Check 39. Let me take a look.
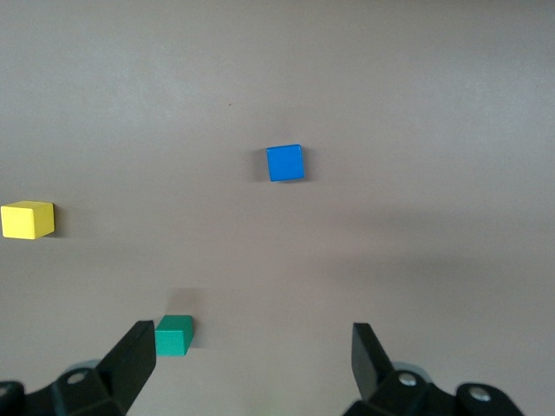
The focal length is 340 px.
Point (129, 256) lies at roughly 57.7 cm from the camera.
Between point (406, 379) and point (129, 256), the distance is 56.1 cm.
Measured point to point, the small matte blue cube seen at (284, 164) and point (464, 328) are 44.5 cm apart.
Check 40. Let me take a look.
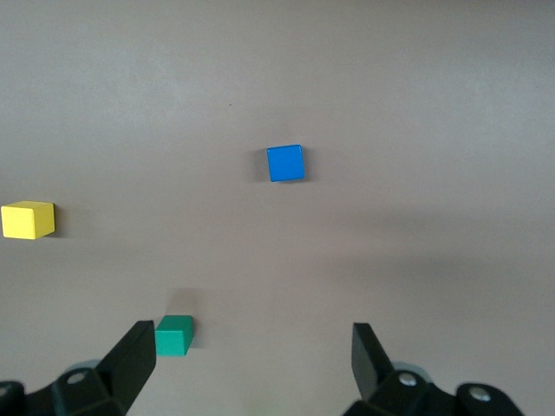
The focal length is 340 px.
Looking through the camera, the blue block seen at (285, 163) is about 49.0 cm away.
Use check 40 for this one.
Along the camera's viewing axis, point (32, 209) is 51.1 cm out.
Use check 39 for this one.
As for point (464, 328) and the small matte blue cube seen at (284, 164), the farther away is point (464, 328).
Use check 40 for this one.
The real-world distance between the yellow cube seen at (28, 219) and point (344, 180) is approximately 49.6 cm.
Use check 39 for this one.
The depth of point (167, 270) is 58.3 cm.
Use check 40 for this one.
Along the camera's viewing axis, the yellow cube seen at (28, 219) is 50.9 cm out.
